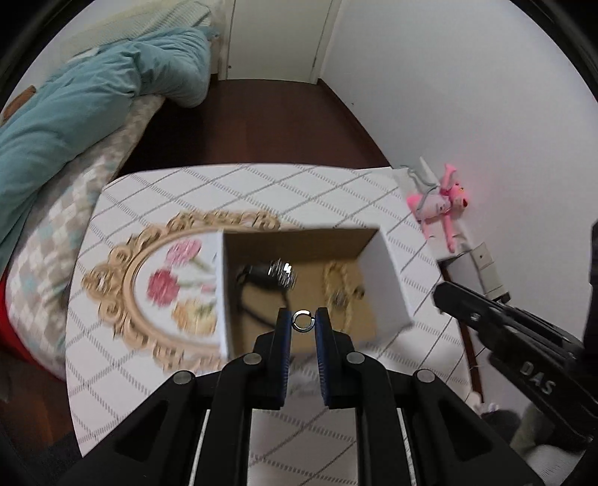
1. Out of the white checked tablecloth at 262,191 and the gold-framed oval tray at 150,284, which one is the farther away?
the white checked tablecloth
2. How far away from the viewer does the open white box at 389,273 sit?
approximately 237 mm
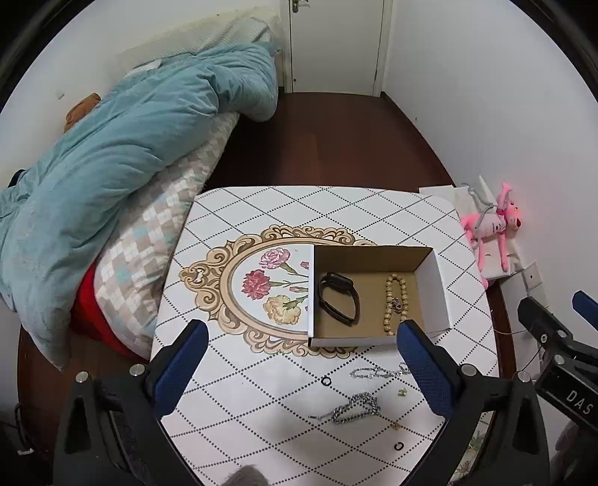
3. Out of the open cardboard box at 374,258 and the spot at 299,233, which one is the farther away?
the spot at 299,233
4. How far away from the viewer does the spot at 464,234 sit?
approximately 383 mm
